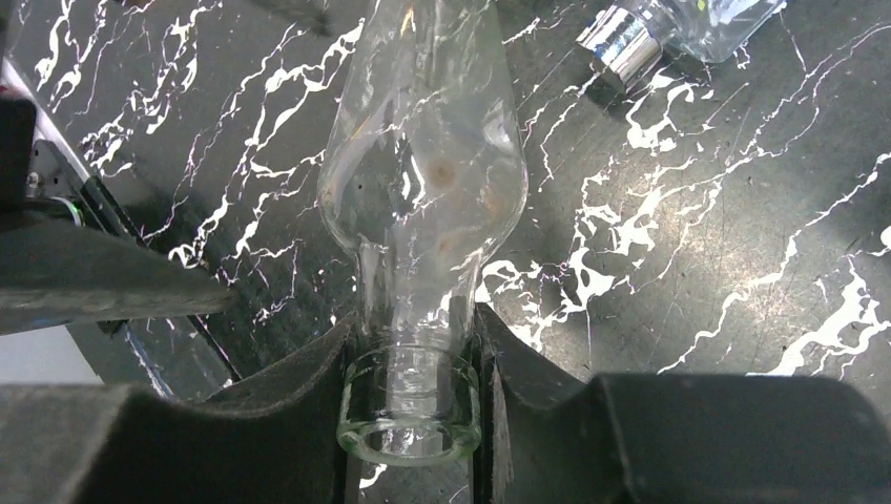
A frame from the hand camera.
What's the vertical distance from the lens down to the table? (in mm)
~267 mm
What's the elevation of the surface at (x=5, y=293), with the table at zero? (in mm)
~197 mm
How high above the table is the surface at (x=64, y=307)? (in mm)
~186 mm
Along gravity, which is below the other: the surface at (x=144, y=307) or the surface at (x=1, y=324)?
the surface at (x=144, y=307)
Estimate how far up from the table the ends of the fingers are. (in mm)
~131 mm
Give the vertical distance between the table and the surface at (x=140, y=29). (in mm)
~0 mm
